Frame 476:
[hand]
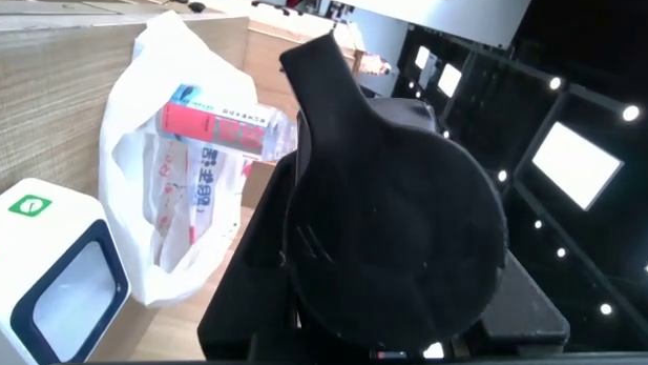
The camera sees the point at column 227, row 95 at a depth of thirty-four centimetres.
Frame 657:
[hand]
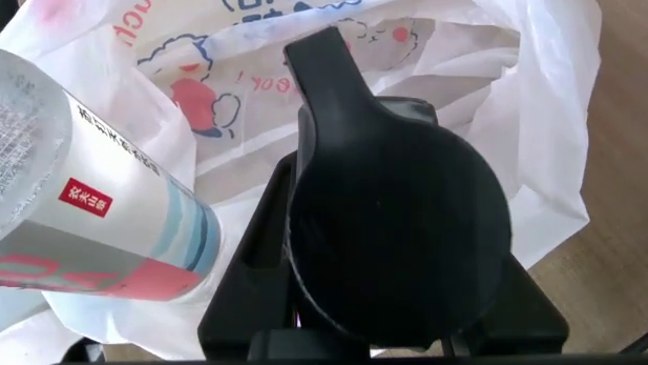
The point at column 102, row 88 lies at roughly twenty centimetres from the camera.
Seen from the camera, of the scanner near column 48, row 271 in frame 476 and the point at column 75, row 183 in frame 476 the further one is the point at column 75, row 183 in frame 476.
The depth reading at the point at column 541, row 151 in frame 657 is sixteen centimetres.
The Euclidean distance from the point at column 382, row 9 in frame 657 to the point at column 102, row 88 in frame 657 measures nineteen centimetres.
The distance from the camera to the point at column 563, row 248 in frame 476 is three hundred thirty-eight centimetres.
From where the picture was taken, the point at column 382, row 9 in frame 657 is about twenty-four centimetres away.
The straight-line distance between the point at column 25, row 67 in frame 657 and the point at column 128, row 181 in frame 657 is four centimetres.
